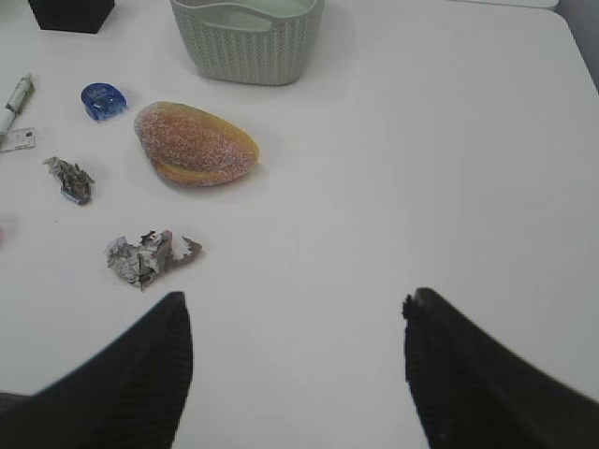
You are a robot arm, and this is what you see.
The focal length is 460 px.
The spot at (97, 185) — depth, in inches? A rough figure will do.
About 17 in from the camera.
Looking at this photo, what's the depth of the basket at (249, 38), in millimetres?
Somewhere near 449 mm.
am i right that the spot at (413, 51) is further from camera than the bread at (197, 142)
Yep.
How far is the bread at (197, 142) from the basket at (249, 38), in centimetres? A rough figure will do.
Close to 13 cm.
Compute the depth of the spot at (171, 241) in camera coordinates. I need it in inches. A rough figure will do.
Close to 15 in.
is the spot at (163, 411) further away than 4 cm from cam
Yep.
